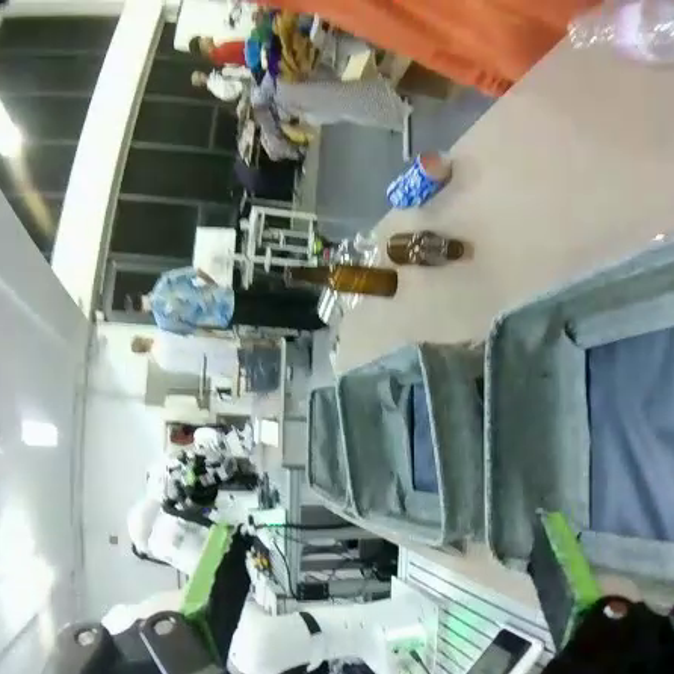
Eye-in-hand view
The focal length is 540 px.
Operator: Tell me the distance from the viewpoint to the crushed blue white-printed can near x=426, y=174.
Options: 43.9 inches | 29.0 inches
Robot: 29.0 inches
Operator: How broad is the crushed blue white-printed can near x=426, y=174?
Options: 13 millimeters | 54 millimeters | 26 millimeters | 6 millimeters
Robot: 54 millimeters
